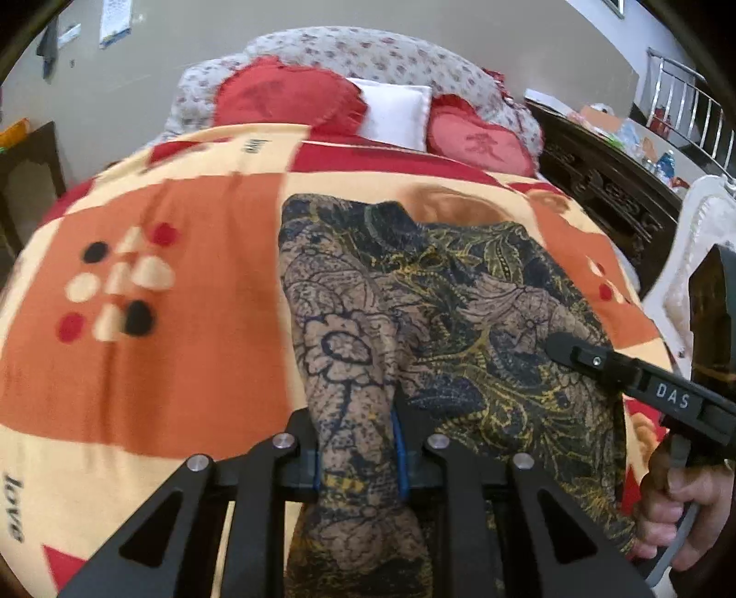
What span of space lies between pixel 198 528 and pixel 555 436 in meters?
0.144

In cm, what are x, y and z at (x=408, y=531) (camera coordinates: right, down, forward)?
(1.7, 7.1, 7.1)

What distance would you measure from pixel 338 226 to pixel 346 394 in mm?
121

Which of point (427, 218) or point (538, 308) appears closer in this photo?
point (538, 308)

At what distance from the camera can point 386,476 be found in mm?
73

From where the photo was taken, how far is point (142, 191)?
0.724ft

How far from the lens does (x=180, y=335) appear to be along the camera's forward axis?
164mm

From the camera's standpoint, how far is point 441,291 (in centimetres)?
16.4

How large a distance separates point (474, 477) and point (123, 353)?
0.204 m

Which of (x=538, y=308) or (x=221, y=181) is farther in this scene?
(x=221, y=181)

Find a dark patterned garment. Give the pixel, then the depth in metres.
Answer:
(442, 330), 0.147 metres

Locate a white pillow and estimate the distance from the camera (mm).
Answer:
[396, 110], 606 mm

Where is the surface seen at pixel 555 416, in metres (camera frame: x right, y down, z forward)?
(0.098, 0.050, 0.107)

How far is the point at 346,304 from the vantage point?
11.6cm

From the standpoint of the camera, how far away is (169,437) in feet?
0.414

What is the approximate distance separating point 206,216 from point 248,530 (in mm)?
241

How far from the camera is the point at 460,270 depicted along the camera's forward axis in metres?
0.176

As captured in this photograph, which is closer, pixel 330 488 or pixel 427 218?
pixel 330 488

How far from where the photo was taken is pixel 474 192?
275 millimetres
